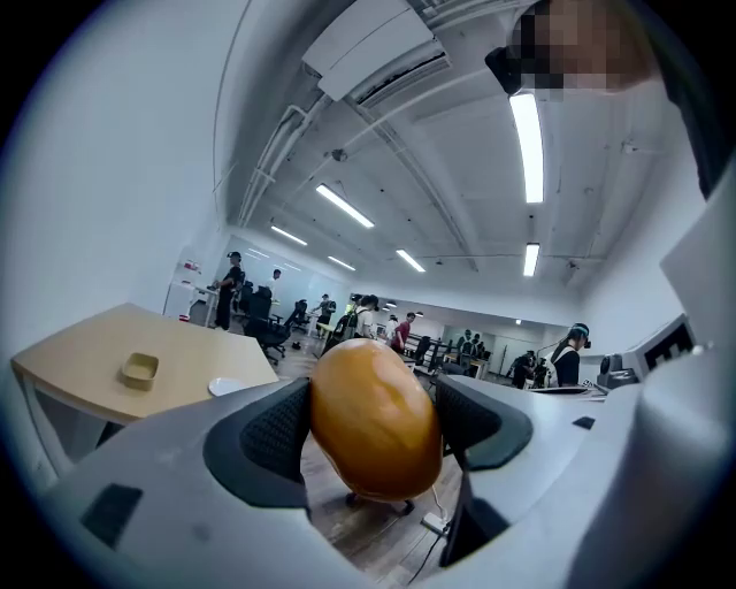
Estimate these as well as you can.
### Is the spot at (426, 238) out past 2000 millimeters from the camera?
yes

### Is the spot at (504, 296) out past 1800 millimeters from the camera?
yes

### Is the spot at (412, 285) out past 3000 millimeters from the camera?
yes

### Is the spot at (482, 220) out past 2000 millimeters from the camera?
yes

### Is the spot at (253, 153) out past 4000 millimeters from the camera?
no

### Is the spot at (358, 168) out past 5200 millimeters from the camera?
no

